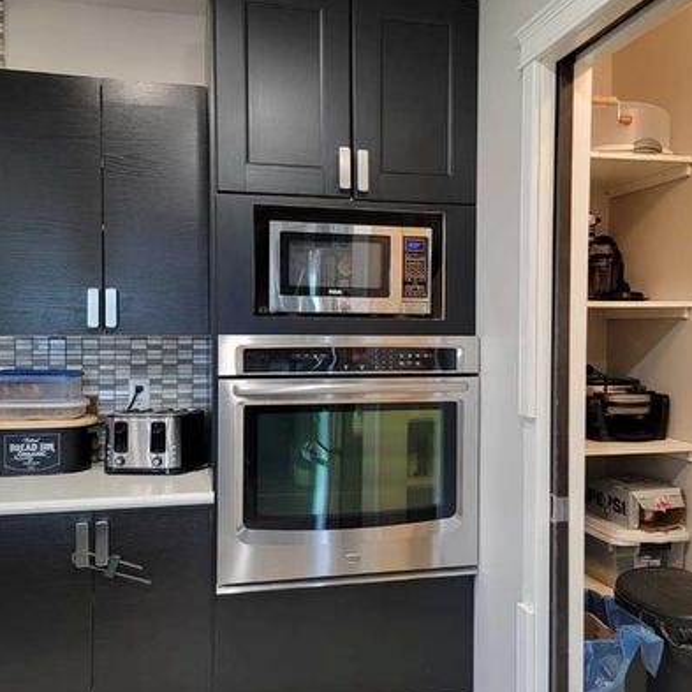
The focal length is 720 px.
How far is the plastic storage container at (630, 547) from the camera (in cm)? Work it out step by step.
Edge pixels: (584, 549), (685, 562)
True span ≈ 33.6 cm
Apparent span = sqrt((685 - 584)^2 + (562 - 549)^2) = 102 px
Depth = focal length * true span / apparent span = 720 * 33.6 / 102 = 237.2 cm
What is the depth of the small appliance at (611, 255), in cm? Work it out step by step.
Edge pixels: (599, 215), (599, 300)
True span ≈ 29.5 cm
Apparent span = 300 - 215 = 85 px
Depth = focal length * true span / apparent span = 720 * 29.5 / 85 = 249.9 cm
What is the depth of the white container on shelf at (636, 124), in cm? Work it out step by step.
Edge pixels: (592, 140), (670, 140)
True span ≈ 24.8 cm
Apparent span = 670 - 592 = 78 px
Depth = focal length * true span / apparent span = 720 * 24.8 / 78 = 228.9 cm
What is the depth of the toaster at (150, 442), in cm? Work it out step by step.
Edge pixels: (104, 443), (208, 441)
True span ≈ 32.0 cm
Apparent span = sqrt((208 - 104)^2 + (443 - 441)^2) = 104 px
Depth = focal length * true span / apparent span = 720 * 32.0 / 104 = 221.5 cm
